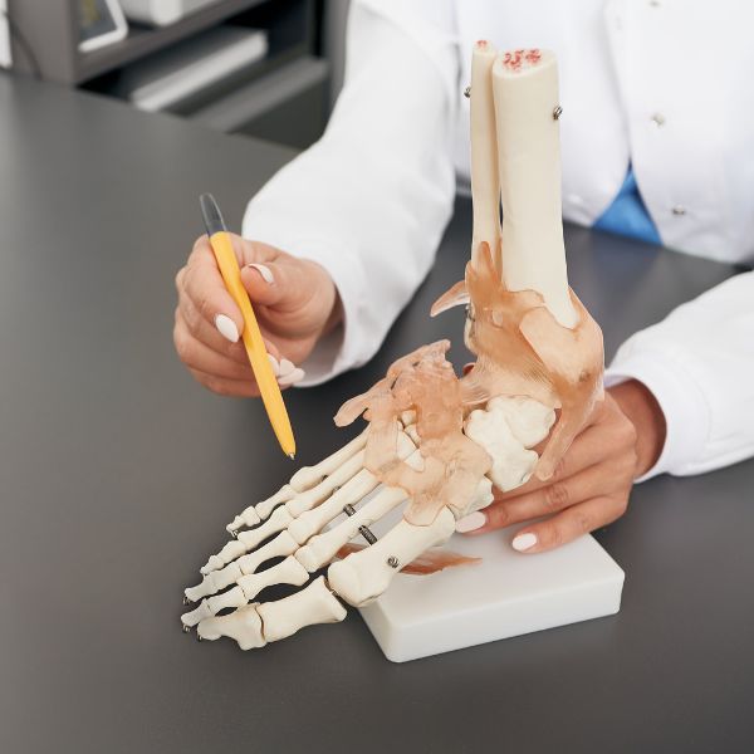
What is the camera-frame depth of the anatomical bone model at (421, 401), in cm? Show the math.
Edge pixels: (555, 64), (242, 649)
True size parallel to the image plane ≈ 36.4 cm
Size in pixels = √((555 − 242)² + (649 − 64)²) = 663 px
Focal length ≈ 1170 px
Depth = focal length × true size ÷ size in pixels = 1170 × 36.4 ÷ 663 = 64.2 cm
